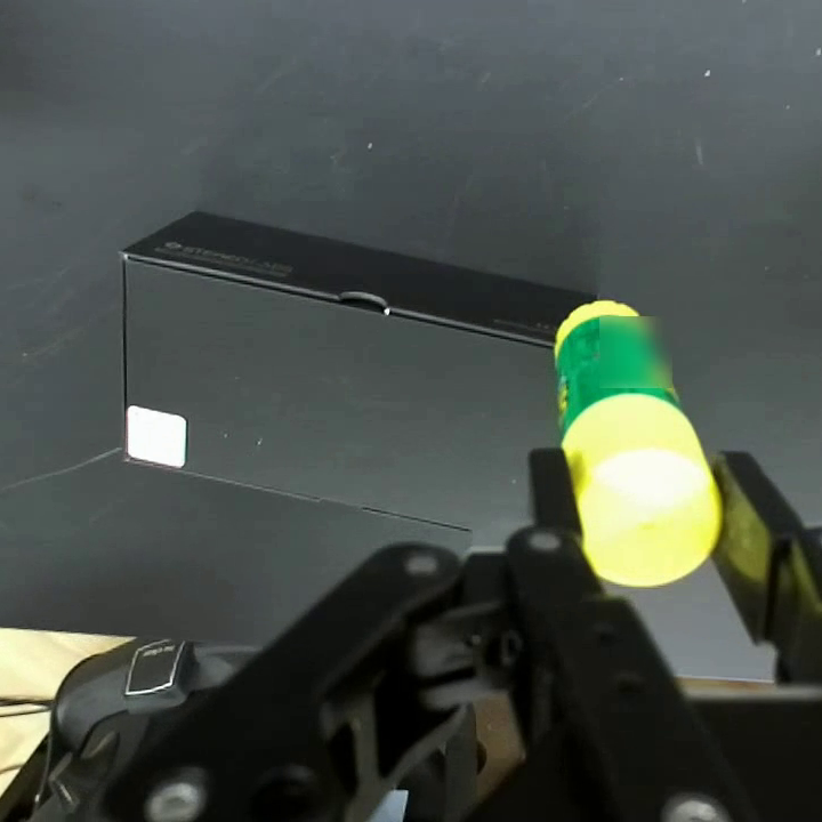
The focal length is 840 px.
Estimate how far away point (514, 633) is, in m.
0.119
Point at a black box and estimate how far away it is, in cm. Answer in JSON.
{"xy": [340, 375], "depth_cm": 35.5}
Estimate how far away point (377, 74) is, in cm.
37.4
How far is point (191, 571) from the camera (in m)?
0.510
